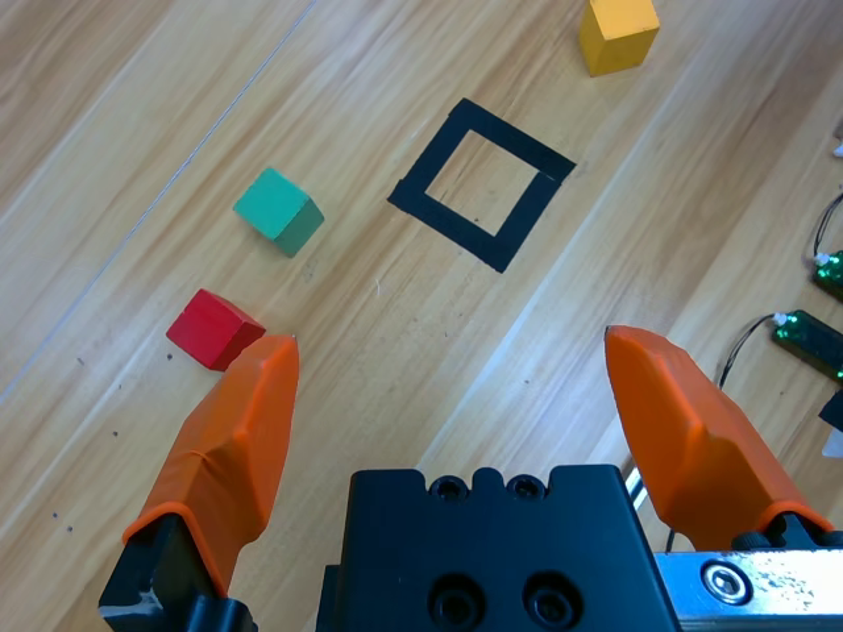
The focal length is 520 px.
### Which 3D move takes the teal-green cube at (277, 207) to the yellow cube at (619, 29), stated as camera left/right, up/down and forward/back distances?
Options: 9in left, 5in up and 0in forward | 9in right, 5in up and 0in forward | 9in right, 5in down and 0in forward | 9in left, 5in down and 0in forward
9in right, 5in up and 0in forward

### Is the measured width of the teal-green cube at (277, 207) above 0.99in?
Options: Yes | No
Yes

